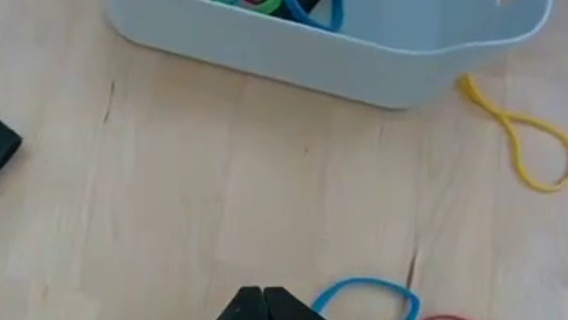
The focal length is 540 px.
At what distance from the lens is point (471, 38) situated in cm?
28.3

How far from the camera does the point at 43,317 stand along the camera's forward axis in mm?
217

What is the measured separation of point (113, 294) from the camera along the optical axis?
0.229 m

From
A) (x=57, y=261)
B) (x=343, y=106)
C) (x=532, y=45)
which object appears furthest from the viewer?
(x=532, y=45)

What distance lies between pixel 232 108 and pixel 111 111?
2.39 inches

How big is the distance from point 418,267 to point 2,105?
21.8 centimetres

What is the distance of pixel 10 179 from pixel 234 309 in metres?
0.186

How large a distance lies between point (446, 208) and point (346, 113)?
0.070 m

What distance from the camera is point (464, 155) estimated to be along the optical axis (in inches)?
11.90

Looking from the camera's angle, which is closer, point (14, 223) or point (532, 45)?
point (14, 223)

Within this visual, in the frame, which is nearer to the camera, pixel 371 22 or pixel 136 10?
pixel 136 10

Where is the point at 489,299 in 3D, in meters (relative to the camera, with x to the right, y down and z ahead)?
(0.100, 0.069, 0.278)

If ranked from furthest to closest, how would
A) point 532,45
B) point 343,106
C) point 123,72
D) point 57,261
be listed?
point 532,45
point 343,106
point 123,72
point 57,261

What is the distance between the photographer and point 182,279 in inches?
9.43

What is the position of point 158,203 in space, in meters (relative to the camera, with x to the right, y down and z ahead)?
(-0.060, 0.020, 0.249)

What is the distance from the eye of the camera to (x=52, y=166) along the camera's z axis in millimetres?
241

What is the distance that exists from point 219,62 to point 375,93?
79mm

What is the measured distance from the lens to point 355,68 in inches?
10.23

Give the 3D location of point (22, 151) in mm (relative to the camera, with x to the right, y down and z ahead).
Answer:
(-124, -5, 239)

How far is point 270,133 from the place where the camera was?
0.277 metres

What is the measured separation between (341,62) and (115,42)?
0.113 meters

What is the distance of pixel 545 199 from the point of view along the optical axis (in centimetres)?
30.6

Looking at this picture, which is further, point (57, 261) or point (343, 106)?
point (343, 106)
